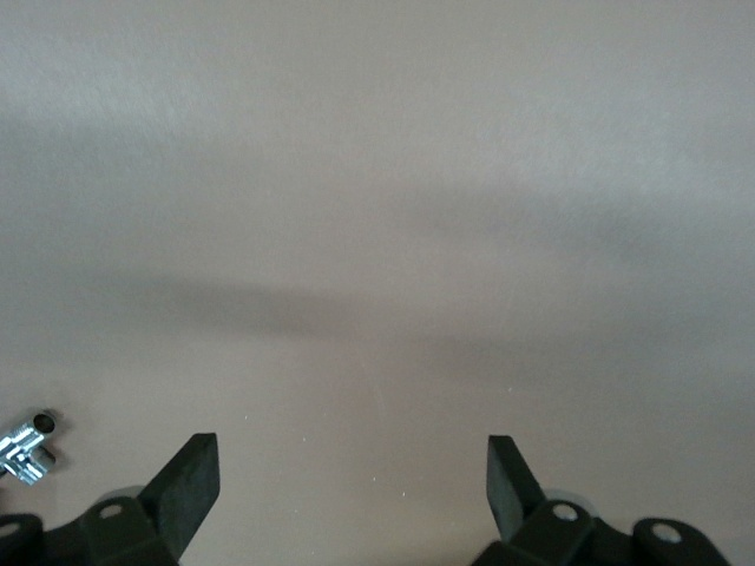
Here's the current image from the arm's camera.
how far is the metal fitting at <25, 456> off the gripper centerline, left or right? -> The side offset from the fingertips to the metal fitting at <25, 456> works out to 22.0 centimeters to the left.
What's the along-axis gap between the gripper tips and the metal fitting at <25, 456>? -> Looking down the gripper's axis, the fingertips are behind the metal fitting at <25, 456> by 12.4 centimeters.
